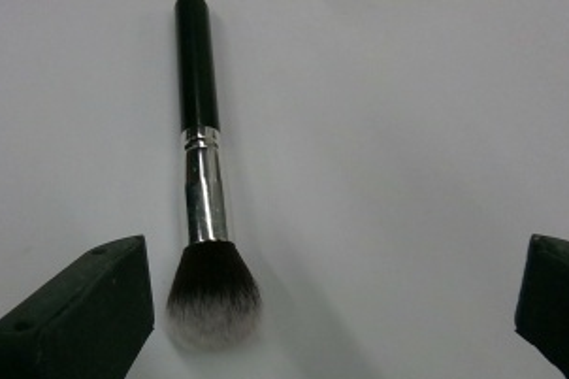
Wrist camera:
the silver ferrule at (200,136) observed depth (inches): 7
